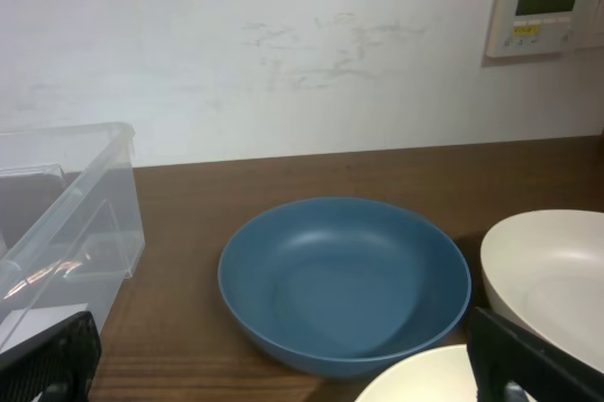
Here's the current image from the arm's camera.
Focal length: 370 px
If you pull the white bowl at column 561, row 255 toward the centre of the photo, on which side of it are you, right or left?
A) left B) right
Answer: A
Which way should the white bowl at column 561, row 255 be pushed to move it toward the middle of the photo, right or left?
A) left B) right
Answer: A
